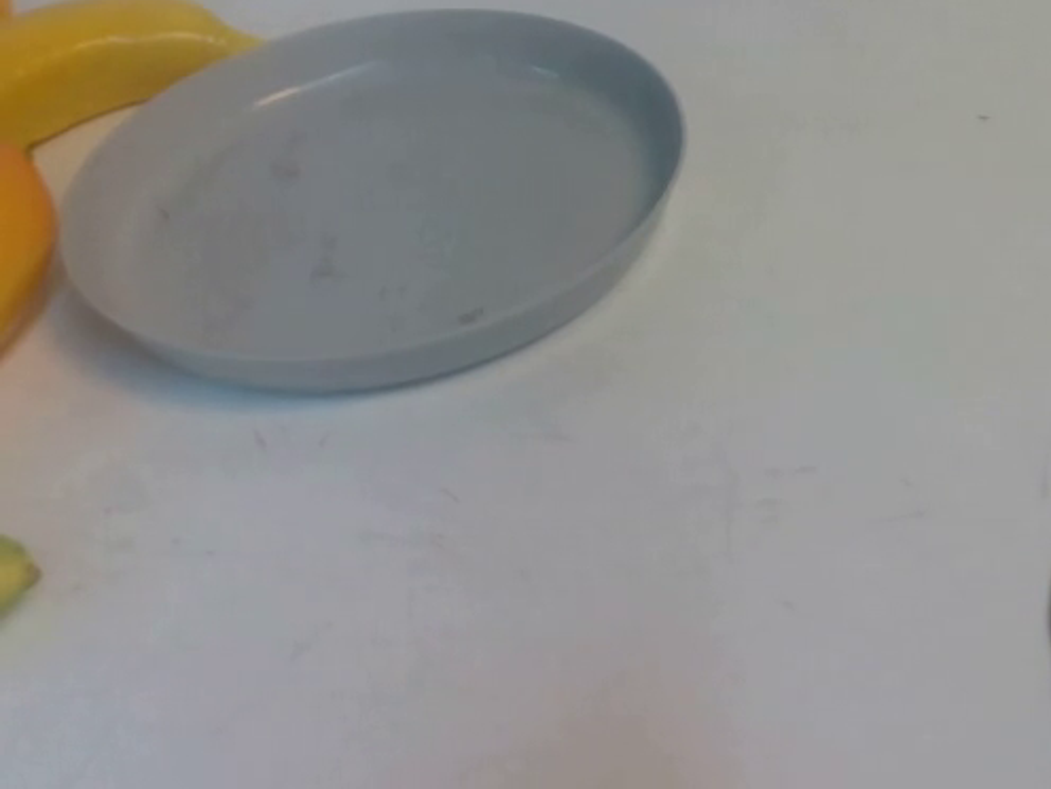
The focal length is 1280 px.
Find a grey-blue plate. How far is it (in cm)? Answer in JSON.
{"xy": [384, 196], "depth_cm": 42.2}
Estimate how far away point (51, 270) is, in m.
0.404
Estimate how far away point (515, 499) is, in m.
0.318
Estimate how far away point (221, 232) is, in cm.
41.1
